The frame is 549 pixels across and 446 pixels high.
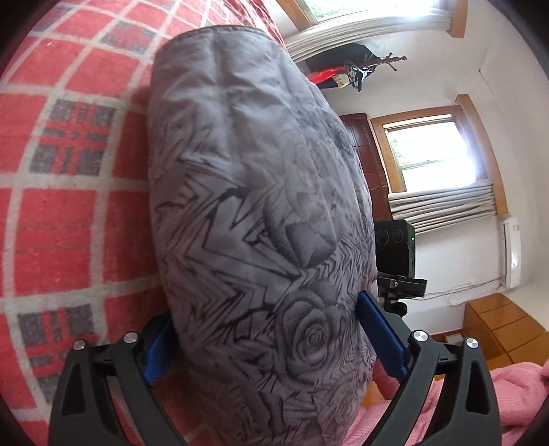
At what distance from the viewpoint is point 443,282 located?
5.917 feet

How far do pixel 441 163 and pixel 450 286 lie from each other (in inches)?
58.74

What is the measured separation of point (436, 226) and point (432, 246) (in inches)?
9.02

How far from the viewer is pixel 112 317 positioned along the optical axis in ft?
0.203

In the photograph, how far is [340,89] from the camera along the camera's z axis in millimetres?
2096

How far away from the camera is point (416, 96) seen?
1.782 metres

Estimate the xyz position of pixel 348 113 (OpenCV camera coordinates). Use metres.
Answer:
(0.949, -1.523, 2.250)

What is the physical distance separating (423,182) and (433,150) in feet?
1.547

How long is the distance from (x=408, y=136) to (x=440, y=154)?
18.66 inches

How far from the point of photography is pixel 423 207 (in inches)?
72.85

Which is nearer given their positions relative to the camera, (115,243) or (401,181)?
(115,243)

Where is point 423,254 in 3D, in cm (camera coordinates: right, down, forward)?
(169.4, 24.5, 193.9)

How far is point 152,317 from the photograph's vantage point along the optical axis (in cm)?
7.6

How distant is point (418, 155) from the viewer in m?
2.050

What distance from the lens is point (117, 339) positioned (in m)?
0.061

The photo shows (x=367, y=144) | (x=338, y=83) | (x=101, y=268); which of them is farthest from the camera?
(x=367, y=144)

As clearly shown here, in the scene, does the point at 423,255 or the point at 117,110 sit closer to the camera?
the point at 117,110
